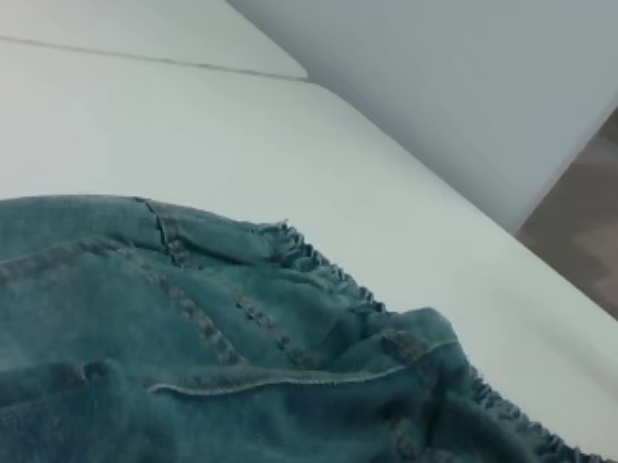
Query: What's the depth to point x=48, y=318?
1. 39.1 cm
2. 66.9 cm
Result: 1.
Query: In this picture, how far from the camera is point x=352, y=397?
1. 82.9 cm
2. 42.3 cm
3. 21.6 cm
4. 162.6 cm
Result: 2.
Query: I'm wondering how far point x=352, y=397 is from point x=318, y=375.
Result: 1.9 cm
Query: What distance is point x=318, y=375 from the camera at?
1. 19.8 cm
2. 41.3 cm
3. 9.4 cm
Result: 2.
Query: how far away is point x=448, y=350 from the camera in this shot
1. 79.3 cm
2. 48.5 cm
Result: 2.
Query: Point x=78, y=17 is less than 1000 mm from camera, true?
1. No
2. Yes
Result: 2.
